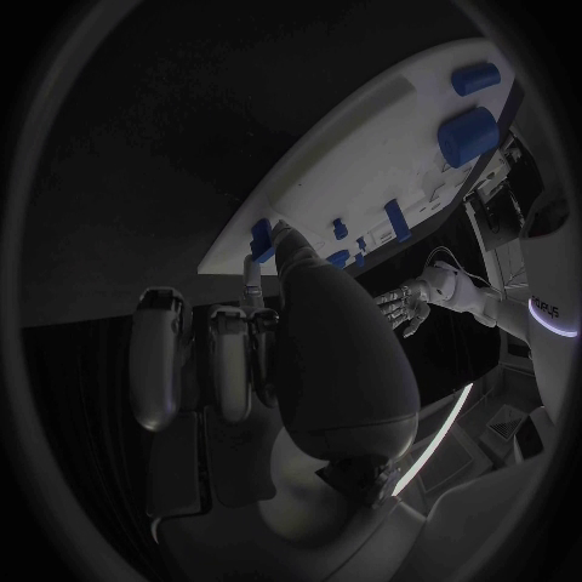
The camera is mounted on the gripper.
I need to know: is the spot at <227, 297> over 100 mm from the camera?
yes
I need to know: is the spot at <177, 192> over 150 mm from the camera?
no
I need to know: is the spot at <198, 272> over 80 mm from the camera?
yes
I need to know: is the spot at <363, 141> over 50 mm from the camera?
yes
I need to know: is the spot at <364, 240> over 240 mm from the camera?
yes
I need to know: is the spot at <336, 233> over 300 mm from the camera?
no
